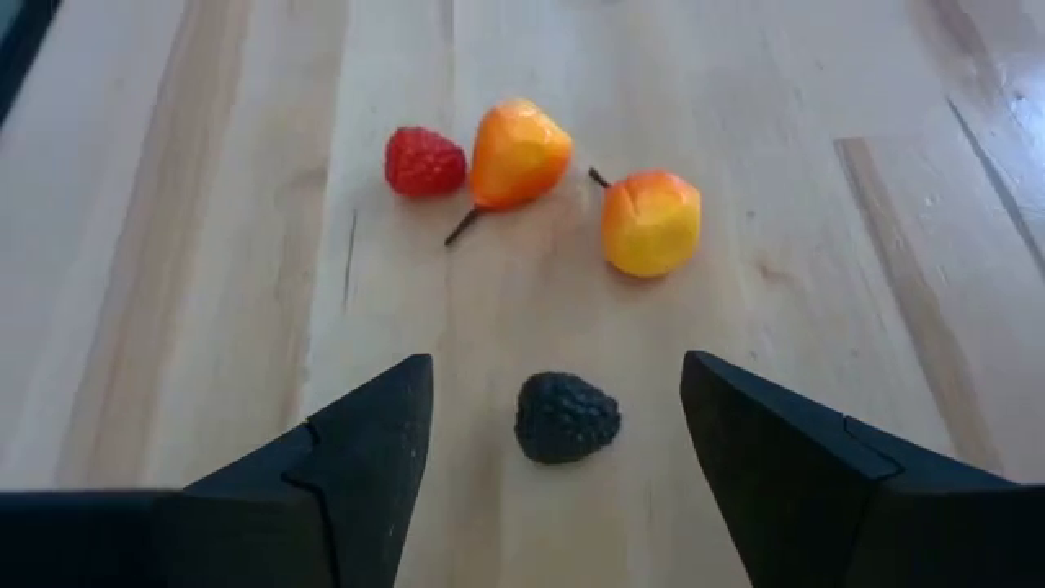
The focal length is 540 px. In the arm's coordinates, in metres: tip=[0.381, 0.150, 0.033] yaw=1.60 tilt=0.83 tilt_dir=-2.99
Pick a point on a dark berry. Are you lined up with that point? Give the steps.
Dark berry: pixel (569, 415)
Where the gripper would land if lowered straight down: (577, 410)
Offset right in the image ~ -0.002 m
Offset up in the image ~ -0.001 m
Image right, in the arm's axes = (cos(yaw), sin(yaw)) = (cos(1.60), sin(1.60)) = (-0.029, 1.000)
Image up, in the arm's axes = (-sin(yaw), cos(yaw)) = (-1.000, -0.029)
Move = offset right * image right + offset up * image up = -0.002 * (-0.029, 1.000) + (-0.001) * (-1.000, -0.029) = (0.001, -0.002) m
Goal = tip + move = (0.381, 0.150) + (0.001, -0.002) = (0.382, 0.148) m
Length of the move = sqrt(0.001**2 + (-0.002)**2) = 0.002 m
Lined up (within 0.02 m)? 0.002 < 0.02, so yes
